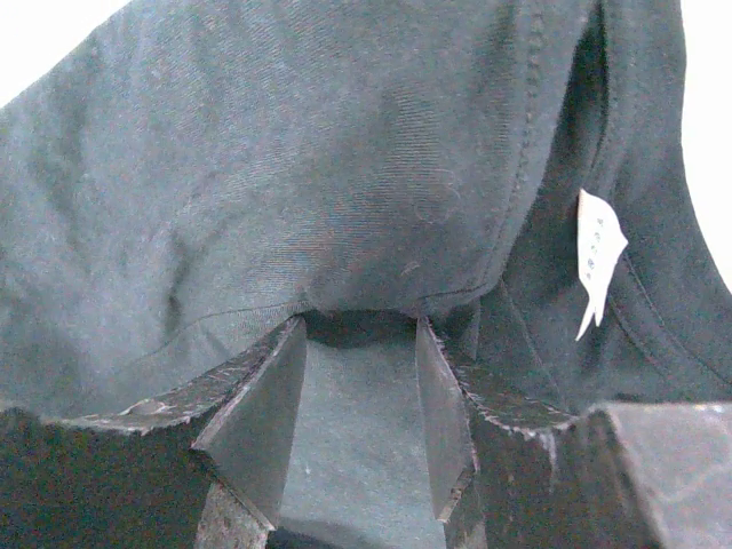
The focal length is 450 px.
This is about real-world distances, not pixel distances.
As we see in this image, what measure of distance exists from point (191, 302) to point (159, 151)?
52 millimetres

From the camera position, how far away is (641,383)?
0.474 feet

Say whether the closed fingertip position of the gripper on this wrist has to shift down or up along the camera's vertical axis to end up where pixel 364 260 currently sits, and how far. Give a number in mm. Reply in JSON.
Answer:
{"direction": "up", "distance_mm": 22}

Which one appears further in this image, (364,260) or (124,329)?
(124,329)

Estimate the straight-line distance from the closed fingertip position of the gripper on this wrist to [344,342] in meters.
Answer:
0.010

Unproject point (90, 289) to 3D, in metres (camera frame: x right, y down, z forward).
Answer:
(-0.108, 0.007, 0.169)

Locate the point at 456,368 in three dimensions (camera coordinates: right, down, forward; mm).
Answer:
(18, 21, 98)

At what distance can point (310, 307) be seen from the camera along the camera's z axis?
0.141m

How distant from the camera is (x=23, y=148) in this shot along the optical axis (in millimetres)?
150

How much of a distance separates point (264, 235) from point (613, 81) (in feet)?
0.338

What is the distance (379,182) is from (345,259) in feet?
0.080

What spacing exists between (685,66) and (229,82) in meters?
0.118

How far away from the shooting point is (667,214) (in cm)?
12.5

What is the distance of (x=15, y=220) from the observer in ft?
0.527

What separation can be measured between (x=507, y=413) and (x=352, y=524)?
15.4cm

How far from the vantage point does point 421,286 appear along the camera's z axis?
0.443ft

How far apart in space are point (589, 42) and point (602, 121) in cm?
1.9

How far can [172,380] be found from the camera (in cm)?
17.6

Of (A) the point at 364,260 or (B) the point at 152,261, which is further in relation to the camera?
(B) the point at 152,261

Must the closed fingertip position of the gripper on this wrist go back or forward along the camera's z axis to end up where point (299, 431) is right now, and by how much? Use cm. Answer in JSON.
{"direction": "forward", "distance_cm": 2.9}

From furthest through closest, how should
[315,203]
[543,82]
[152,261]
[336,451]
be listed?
[336,451] → [152,261] → [315,203] → [543,82]

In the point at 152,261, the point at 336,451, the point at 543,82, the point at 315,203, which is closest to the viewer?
the point at 543,82

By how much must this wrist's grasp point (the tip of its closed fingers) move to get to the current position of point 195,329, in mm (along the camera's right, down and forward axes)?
(-60, 2, 13)

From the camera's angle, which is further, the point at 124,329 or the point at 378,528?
the point at 378,528

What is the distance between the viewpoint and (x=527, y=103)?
0.352 ft

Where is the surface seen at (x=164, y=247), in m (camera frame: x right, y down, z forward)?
(-0.071, -0.008, 0.150)

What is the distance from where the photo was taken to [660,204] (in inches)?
4.89
